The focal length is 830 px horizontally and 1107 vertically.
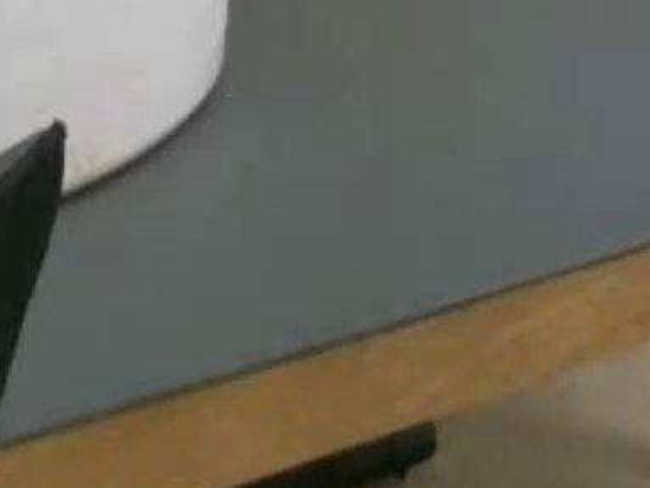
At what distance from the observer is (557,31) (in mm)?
319

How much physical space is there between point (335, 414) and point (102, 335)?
0.182 feet

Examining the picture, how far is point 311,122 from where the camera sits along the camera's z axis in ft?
0.88

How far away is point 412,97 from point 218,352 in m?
0.12

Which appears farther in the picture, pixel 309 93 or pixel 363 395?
pixel 309 93

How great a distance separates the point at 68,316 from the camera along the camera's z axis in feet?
0.64

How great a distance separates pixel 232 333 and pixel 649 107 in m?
0.16

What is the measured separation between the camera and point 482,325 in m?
0.20

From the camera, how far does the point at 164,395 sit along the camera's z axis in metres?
0.17

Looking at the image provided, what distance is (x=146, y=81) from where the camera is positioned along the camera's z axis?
0.23 m

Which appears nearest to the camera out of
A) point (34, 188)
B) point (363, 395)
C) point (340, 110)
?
point (34, 188)

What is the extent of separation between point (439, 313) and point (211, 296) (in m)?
0.05

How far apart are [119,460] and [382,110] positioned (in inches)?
5.23

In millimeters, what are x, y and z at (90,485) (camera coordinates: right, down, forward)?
(-50, 39, 177)

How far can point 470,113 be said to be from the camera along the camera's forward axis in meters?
0.27

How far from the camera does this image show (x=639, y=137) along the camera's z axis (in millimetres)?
250

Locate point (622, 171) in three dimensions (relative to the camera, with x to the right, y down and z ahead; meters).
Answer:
(0.085, -0.016, 0.234)

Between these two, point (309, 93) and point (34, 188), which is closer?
point (34, 188)

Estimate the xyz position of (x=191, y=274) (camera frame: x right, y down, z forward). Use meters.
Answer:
(-0.033, 0.005, 0.205)

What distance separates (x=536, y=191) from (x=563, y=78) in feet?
0.23

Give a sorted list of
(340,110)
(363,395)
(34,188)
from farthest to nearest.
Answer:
(340,110) → (363,395) → (34,188)

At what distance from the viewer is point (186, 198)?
0.23 metres
